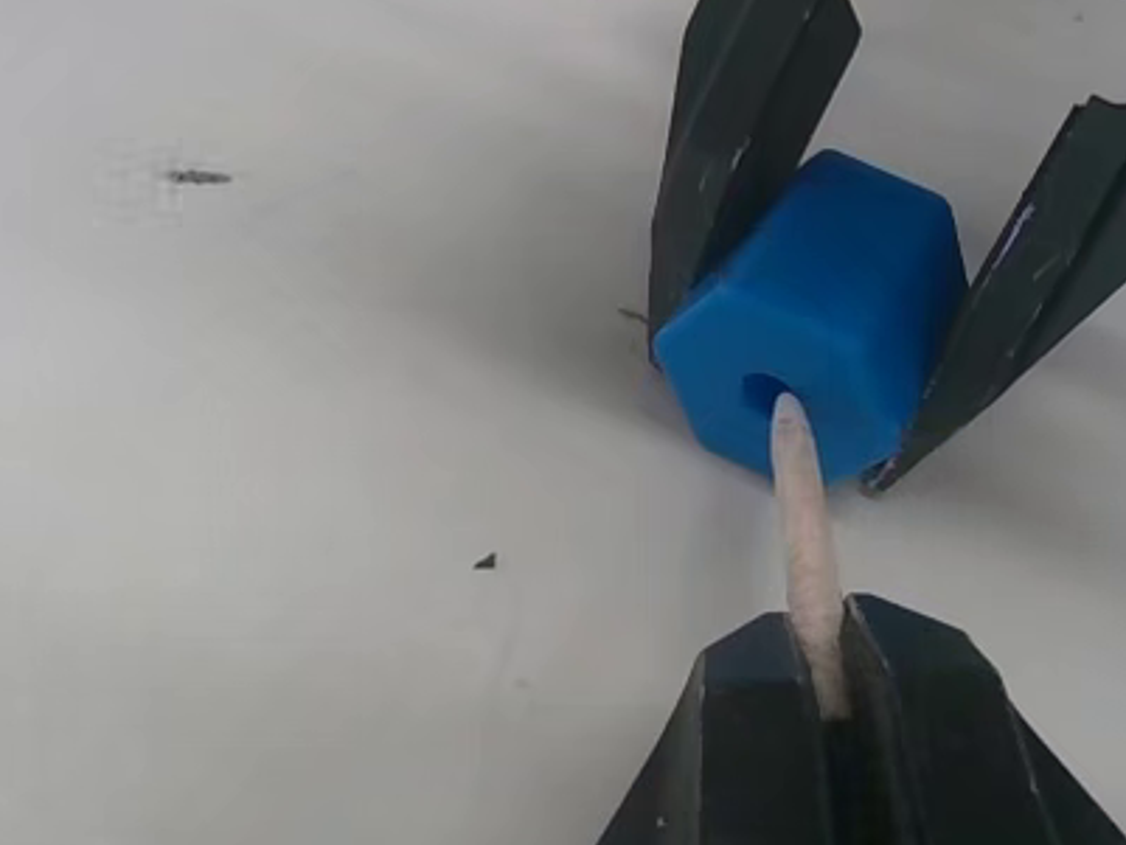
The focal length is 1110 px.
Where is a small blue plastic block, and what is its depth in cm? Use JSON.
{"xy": [829, 304], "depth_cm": 12.7}
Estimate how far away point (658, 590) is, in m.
0.14
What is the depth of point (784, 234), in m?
0.13
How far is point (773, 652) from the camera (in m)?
0.08
